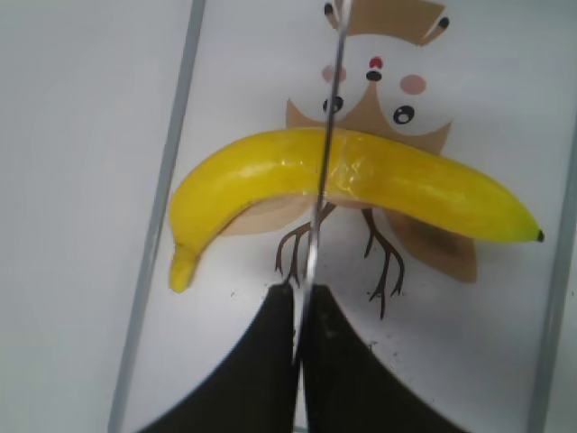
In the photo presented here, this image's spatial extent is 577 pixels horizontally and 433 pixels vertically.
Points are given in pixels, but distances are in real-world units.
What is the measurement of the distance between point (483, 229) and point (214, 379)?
0.545 ft

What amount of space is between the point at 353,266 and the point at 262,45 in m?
0.132

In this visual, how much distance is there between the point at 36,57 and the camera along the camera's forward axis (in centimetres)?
26.8

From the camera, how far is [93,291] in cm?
25.8

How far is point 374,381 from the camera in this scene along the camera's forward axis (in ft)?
0.245

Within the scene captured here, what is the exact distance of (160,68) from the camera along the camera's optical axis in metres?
0.259

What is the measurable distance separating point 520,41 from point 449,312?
5.80 inches

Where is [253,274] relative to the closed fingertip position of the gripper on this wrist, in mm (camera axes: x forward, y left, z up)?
(123, 23, -7)

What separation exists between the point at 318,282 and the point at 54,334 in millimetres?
158

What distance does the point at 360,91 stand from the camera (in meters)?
0.242

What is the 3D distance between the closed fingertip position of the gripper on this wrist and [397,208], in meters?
0.108

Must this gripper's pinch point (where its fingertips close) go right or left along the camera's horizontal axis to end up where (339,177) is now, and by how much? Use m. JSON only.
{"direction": "right", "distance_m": 0.021}

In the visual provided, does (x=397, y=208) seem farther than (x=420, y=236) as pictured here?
No

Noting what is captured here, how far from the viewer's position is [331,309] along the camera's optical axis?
102mm

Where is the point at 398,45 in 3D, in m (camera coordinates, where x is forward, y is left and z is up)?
(0.241, -0.058, 0.085)

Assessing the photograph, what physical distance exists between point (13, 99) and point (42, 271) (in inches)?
4.11

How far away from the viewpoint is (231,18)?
0.252 metres

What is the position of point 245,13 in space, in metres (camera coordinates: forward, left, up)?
(0.251, 0.026, 0.107)

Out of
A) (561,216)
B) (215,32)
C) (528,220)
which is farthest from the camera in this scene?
(215,32)

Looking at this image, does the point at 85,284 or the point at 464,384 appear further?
the point at 85,284

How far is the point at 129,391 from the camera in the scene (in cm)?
24.8

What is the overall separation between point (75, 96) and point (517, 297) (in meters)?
0.270

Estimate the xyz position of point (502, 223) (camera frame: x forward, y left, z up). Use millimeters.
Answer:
(204, -97, -9)

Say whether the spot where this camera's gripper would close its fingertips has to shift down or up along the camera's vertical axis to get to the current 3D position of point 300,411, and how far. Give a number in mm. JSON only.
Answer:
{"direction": "down", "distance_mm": 79}

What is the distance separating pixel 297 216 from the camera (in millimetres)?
241

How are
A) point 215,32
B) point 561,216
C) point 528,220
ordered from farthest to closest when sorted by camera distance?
point 215,32 → point 561,216 → point 528,220

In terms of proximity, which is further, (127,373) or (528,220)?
(127,373)
